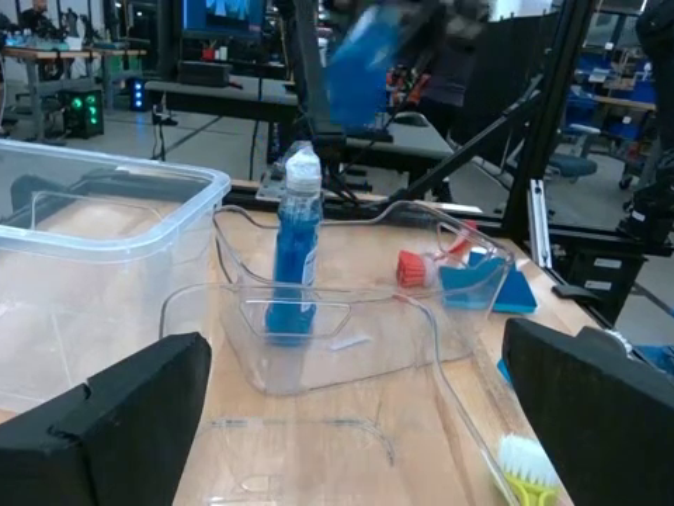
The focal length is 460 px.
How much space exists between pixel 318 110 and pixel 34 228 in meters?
0.432

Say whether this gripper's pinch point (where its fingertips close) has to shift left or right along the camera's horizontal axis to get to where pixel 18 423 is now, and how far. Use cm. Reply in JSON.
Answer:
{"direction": "left", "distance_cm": 4.8}

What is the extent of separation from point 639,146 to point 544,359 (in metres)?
5.384

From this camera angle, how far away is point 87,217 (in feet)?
1.391

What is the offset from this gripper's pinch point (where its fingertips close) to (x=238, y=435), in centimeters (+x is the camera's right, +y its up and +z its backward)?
(-7.4, -10.9, -20.7)

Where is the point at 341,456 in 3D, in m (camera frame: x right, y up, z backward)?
(0.003, -0.141, -0.313)

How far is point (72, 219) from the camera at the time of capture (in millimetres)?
424

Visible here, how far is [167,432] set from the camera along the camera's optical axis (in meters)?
0.081

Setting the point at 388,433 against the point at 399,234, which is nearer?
the point at 388,433

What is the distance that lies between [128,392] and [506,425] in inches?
14.12

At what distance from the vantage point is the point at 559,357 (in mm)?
88

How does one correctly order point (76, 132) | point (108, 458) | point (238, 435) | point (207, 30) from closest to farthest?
point (108, 458) → point (238, 435) → point (207, 30) → point (76, 132)

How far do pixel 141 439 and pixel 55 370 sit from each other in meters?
0.273

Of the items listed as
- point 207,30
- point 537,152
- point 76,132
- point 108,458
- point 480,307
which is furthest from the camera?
point 76,132

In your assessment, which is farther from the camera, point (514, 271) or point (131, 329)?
point (514, 271)

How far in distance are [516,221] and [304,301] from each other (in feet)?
1.691

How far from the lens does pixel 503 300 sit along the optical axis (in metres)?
0.539

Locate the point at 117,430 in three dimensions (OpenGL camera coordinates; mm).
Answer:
(-32, -26, -64)

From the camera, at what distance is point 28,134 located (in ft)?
12.992

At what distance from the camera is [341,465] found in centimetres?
30.6

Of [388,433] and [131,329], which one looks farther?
[388,433]

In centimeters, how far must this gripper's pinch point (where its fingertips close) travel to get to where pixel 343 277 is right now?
46.3

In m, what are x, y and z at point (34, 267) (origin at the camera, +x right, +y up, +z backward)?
(-0.174, -0.008, -0.250)

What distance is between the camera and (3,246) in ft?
0.766

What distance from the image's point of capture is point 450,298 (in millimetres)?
526

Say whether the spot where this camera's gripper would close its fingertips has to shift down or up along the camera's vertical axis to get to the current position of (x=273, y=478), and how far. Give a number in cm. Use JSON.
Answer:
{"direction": "down", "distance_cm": 12.5}

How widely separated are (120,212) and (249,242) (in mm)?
231
